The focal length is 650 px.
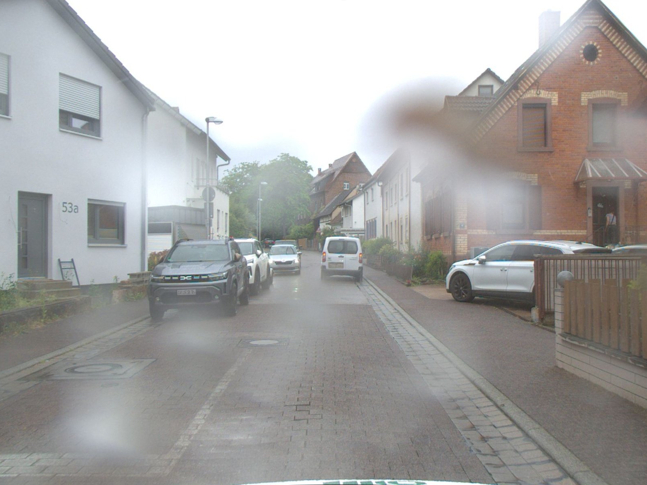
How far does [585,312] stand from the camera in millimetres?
7124

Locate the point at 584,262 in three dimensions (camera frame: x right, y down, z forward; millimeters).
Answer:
(5231, 392, 12944)

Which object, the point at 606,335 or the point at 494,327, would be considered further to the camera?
the point at 494,327

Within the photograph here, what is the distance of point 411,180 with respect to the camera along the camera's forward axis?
120 ft

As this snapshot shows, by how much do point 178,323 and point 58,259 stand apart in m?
5.39

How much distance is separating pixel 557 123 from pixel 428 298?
10.0 metres

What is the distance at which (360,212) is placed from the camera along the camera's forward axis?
258ft

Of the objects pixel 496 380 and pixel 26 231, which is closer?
pixel 496 380

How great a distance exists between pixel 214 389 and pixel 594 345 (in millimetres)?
4067

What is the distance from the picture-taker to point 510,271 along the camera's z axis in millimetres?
15588

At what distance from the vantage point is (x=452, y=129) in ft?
83.5

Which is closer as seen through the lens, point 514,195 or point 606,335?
point 606,335

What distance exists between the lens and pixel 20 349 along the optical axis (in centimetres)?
1004

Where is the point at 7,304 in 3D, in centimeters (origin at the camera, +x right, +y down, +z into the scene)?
(-690, 130, 1446)

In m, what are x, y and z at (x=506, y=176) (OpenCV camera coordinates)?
(6.70, -2.30, 23.77)

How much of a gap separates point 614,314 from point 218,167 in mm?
41335

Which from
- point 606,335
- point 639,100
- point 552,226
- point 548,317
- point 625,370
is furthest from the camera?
point 552,226

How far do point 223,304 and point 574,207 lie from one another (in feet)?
50.7

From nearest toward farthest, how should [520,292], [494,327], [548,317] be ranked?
1. [494,327]
2. [548,317]
3. [520,292]

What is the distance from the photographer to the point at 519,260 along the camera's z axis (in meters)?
15.5

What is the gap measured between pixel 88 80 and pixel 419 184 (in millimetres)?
21866

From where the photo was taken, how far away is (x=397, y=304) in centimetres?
1670

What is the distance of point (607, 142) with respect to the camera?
24117mm
